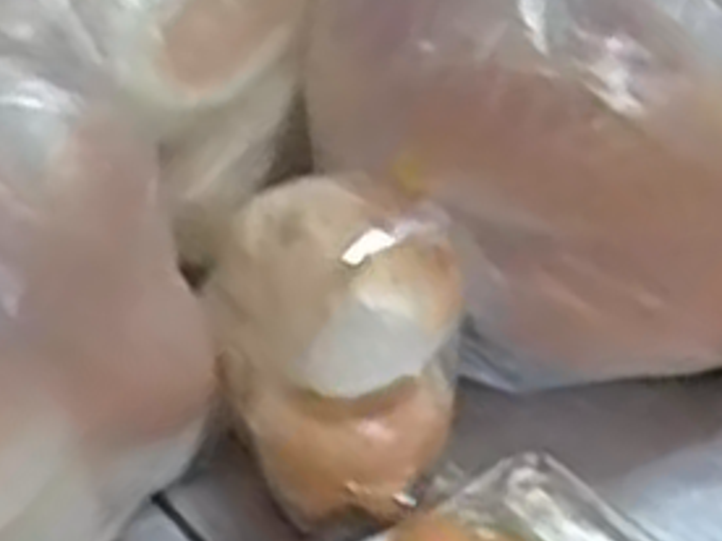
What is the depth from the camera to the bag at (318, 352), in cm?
69.7
